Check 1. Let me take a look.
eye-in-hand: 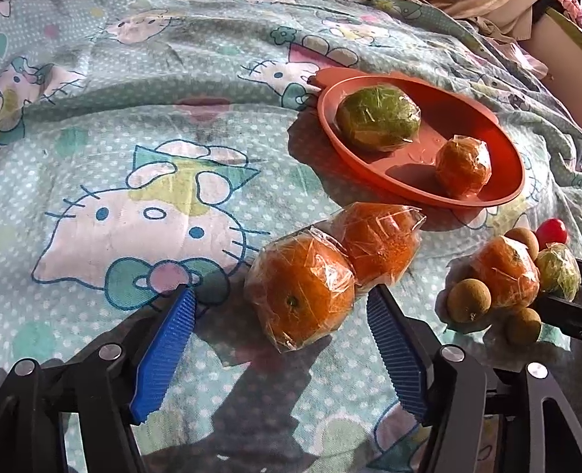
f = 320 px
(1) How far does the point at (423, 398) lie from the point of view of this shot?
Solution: Approximately 6.8 centimeters.
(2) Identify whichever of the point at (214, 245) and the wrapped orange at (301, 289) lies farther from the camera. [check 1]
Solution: It's the point at (214, 245).
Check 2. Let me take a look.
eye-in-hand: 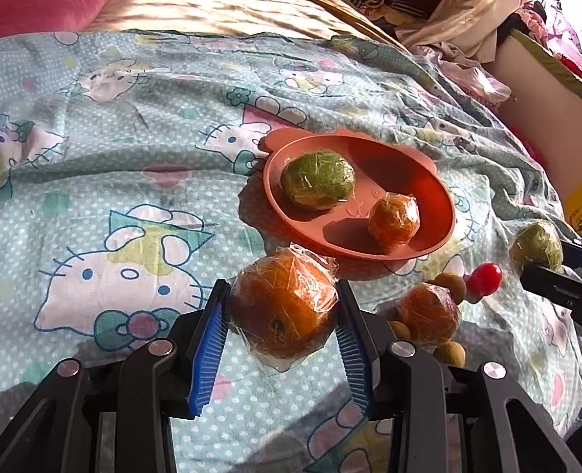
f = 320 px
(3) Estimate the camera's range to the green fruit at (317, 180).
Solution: Depth: 21.9 centimeters.
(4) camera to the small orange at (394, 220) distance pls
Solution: Approximately 21.0 centimeters.
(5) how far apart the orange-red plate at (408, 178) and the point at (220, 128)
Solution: It's about 17.2 centimeters.
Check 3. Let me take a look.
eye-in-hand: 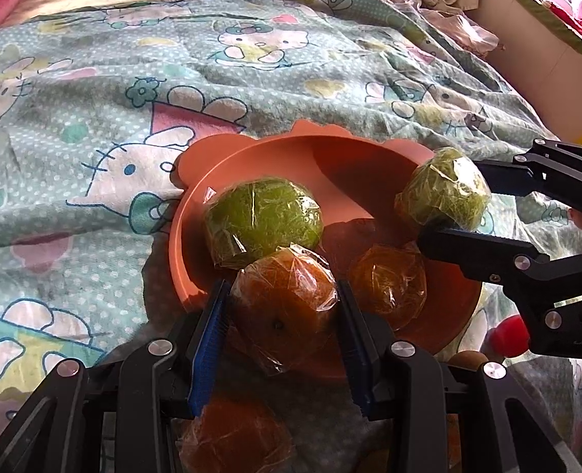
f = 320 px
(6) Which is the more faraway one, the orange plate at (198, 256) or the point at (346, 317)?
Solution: The orange plate at (198, 256) lies farther out.
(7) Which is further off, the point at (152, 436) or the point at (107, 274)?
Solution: The point at (107, 274), it's more distant.
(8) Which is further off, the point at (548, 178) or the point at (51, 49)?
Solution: It would be the point at (51, 49).
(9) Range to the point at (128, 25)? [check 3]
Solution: Estimated at 23.3 centimeters.
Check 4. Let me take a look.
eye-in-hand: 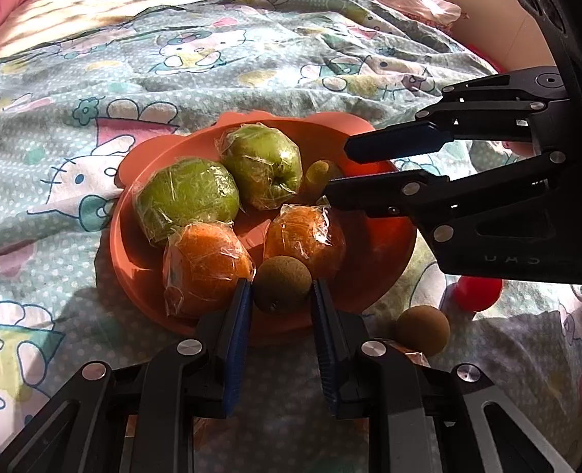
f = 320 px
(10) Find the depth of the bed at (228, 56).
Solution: Close to 25.7 centimeters.
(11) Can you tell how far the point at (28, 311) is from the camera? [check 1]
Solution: The depth is 9.8 centimeters.
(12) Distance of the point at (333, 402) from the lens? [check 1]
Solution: Approximately 11.1 centimeters.
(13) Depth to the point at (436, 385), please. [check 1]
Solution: 7.0 centimeters or so.
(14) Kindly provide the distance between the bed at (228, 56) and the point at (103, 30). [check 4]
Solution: Around 19.6 centimeters.
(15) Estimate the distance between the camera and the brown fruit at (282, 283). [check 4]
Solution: 11.5 centimeters from the camera.
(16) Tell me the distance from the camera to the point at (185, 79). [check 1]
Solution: Roughly 17.2 centimeters from the viewpoint.
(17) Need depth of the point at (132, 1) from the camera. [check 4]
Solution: It's roughly 36.0 centimeters from the lens.
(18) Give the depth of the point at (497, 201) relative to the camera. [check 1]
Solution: Its depth is about 15.6 centimeters.
